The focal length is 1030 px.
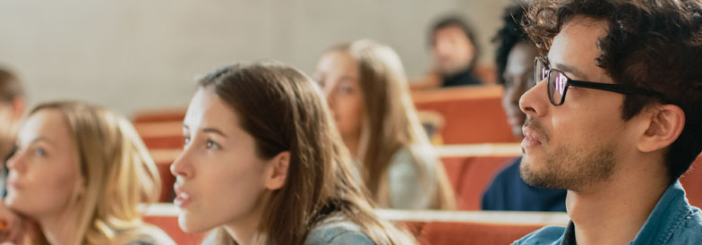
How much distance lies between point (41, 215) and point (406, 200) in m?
0.97

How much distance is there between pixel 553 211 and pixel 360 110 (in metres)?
0.82

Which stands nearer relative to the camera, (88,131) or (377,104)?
(88,131)

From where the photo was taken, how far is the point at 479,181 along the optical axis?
2817 millimetres

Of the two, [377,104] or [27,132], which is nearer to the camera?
[27,132]

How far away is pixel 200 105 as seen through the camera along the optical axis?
1773 millimetres

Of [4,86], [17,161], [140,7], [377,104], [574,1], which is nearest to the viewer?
[574,1]

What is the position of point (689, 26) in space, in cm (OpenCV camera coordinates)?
(39, -11, 116)

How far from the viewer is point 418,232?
1.87m

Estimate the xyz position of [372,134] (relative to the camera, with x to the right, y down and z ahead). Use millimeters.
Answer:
(59, 34, 2868)

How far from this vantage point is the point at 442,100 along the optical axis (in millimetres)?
4204

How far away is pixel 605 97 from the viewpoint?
1.19 metres

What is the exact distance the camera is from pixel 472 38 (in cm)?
561

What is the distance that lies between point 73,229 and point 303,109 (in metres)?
0.71

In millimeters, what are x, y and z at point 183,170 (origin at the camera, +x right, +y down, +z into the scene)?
(-279, 80, 1725)

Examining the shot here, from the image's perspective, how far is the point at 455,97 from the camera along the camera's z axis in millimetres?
4136

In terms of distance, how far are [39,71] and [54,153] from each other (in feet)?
11.2

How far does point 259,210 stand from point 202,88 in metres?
0.24

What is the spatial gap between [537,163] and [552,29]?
19 cm

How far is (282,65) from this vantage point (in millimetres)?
1788

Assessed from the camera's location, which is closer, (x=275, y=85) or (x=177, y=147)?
(x=275, y=85)

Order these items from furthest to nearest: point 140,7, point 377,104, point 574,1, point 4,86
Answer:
point 140,7 → point 4,86 → point 377,104 → point 574,1

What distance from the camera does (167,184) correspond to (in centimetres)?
367
